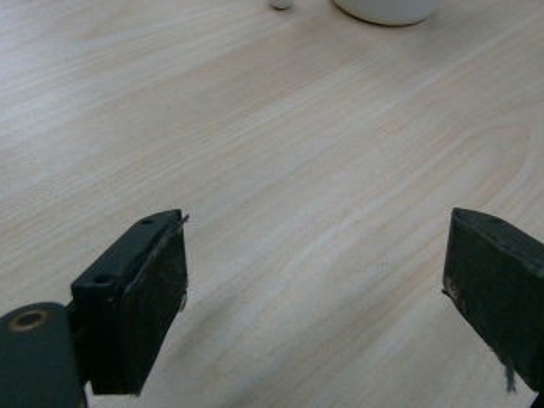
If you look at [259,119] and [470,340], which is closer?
[470,340]

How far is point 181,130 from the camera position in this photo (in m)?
0.161

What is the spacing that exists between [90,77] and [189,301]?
0.122m

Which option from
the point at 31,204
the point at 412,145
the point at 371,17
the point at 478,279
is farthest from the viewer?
the point at 371,17

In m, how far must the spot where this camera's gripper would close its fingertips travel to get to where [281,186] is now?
0.039

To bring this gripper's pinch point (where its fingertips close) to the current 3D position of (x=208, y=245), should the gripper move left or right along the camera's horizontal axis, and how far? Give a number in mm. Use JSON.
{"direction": "left", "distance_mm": 37}

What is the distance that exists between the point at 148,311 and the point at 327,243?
2.99 inches

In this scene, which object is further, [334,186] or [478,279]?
[334,186]

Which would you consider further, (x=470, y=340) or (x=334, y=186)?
(x=334, y=186)

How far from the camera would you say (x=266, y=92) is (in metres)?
0.177

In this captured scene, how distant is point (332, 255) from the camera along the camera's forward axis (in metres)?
0.131

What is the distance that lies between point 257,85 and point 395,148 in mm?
72

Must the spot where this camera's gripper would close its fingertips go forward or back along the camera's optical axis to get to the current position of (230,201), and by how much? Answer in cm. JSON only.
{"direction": "forward", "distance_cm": 2.9}

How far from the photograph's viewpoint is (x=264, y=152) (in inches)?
6.16

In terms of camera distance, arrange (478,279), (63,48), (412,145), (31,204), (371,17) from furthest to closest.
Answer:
(371,17) > (63,48) > (412,145) > (31,204) > (478,279)

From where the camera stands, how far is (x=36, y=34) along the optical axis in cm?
19.3

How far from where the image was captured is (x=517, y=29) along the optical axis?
0.221 meters

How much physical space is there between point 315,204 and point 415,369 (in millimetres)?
66

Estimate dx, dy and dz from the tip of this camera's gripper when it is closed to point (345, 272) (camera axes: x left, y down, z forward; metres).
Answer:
(-0.011, 0.016, 0.015)

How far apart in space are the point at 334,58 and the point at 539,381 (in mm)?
170

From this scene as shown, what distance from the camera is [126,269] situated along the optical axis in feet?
0.218

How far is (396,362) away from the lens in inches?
4.39

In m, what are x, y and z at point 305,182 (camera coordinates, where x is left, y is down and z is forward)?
(-0.013, -0.009, 0.148)

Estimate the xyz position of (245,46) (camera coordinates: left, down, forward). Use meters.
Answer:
(0.014, -0.084, 0.197)

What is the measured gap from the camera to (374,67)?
0.632 ft

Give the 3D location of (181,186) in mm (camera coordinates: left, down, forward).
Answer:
(35, -7, 145)

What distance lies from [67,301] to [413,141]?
0.487ft
